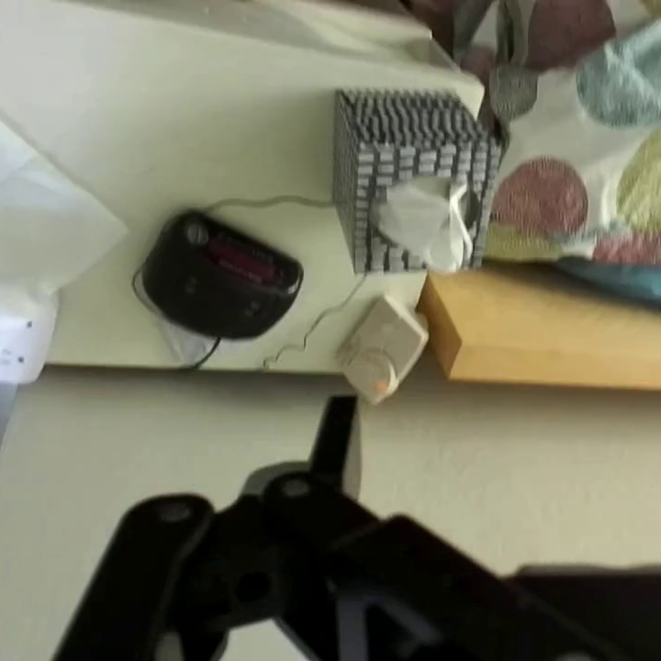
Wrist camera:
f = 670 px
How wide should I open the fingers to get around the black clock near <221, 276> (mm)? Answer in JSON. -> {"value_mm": 139}
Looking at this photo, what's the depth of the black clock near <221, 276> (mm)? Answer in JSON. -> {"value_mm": 631}
